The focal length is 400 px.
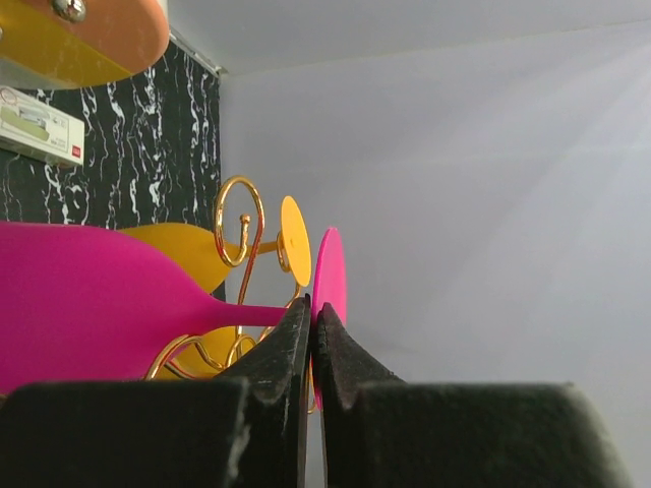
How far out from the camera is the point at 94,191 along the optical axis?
53.7 centimetres

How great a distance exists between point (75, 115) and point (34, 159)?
92mm

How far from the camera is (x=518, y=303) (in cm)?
76.3

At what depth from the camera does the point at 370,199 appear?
0.850 meters

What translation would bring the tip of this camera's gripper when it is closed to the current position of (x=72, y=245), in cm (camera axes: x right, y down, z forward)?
(-9.9, -1.9, 1.3)

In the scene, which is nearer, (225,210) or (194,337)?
(194,337)

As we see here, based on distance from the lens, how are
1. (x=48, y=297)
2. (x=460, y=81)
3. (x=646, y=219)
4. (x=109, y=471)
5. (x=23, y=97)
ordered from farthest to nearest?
(x=460, y=81) → (x=646, y=219) → (x=23, y=97) → (x=48, y=297) → (x=109, y=471)

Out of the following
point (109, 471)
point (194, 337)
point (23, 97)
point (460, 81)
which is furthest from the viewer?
point (460, 81)

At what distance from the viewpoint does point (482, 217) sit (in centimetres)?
78.0

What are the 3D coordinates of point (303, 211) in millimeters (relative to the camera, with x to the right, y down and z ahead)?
(-32, -77, 891)

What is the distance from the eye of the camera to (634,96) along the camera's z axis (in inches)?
28.03

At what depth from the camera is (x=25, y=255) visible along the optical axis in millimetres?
155

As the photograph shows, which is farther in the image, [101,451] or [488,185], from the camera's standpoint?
[488,185]

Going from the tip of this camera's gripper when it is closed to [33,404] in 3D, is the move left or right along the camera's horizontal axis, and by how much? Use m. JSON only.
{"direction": "left", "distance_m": 0.021}

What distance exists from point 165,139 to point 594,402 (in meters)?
0.921

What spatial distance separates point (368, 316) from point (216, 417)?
2.747ft

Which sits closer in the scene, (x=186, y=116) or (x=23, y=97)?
(x=23, y=97)

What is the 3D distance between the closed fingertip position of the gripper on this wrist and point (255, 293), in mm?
787

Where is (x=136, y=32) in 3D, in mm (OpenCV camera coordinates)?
(-142, -168, 307)

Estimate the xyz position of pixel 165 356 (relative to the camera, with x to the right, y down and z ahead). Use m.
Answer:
(-0.065, 0.047, 0.169)

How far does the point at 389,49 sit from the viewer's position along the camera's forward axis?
2.762ft

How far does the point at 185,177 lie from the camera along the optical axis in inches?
29.73

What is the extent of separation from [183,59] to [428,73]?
1.631 ft

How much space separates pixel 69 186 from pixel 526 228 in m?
0.758

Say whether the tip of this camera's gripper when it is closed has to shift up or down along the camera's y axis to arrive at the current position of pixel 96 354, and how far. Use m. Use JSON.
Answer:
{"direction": "down", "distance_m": 0.024}

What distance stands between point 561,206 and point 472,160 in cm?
18.6

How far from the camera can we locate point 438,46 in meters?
0.819
